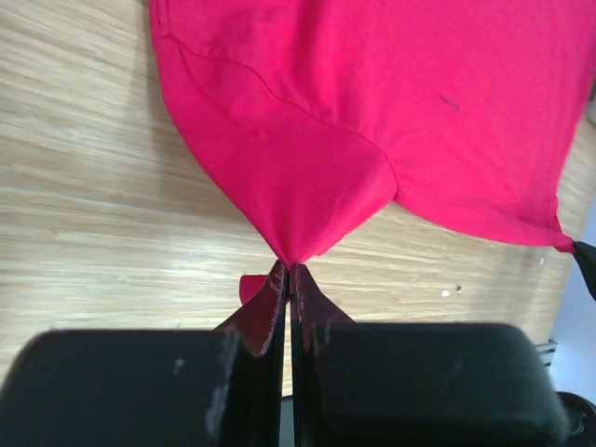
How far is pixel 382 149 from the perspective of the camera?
0.30m

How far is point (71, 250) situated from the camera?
18.7 cm

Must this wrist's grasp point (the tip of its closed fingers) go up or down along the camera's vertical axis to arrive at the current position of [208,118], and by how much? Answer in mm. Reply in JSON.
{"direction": "up", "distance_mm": 78}

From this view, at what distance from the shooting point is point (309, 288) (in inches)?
4.45

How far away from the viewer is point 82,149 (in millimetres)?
181

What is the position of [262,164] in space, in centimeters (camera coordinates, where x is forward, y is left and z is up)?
(20.9, 2.1, 3.5)

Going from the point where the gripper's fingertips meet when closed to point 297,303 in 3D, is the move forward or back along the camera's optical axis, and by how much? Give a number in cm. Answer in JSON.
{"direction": "back", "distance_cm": 5.0}

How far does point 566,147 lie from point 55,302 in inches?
25.40

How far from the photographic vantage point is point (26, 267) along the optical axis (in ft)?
0.58

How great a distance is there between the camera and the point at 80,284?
194 mm

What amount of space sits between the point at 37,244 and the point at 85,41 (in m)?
0.10

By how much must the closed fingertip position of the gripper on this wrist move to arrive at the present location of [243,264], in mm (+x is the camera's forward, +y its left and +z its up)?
(102, 35, -8)

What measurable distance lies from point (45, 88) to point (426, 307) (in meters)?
0.39

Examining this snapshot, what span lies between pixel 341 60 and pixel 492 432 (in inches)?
10.35

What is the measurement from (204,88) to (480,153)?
31.4cm

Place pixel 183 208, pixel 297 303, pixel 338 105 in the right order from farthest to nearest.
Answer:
pixel 338 105, pixel 183 208, pixel 297 303

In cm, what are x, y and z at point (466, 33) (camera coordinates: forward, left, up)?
(33.4, -15.5, 17.8)

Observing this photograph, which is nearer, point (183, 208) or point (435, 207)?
point (183, 208)

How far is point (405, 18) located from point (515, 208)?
0.30 meters

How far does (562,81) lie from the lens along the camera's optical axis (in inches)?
18.91

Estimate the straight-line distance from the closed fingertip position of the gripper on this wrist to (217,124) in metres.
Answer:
0.10

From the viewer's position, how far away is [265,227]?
189mm

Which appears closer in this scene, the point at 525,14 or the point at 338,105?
the point at 338,105

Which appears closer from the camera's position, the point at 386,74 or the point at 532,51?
the point at 386,74

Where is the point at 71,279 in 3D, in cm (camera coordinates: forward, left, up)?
(19.1, 12.0, -2.9)

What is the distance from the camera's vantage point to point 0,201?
0.545ft

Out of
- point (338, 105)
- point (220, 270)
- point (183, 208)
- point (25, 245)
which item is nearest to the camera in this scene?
point (25, 245)
